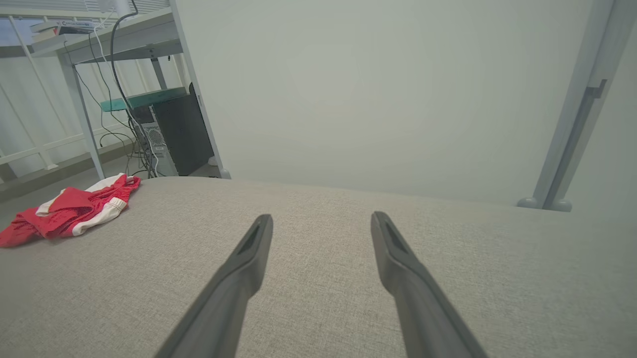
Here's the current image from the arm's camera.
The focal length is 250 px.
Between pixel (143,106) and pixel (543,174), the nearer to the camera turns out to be pixel (543,174).
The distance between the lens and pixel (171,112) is 1175 millimetres.
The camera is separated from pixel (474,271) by 234 millimetres.
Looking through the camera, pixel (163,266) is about 276 millimetres away.
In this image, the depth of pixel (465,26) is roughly 479 millimetres.
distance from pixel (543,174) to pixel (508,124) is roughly 151 millimetres
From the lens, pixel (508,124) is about 530 millimetres away.
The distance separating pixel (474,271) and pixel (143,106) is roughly 1303 millimetres.
